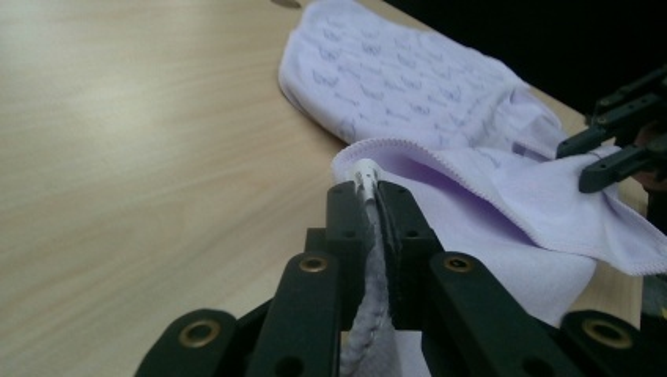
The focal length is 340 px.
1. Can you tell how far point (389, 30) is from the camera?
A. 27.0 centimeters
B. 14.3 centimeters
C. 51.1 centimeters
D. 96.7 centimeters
C.
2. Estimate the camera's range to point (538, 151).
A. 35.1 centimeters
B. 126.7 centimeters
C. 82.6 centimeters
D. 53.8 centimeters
A.
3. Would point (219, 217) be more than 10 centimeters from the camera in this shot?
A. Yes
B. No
A.
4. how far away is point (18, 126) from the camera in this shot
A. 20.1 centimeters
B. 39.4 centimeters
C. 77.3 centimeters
A.
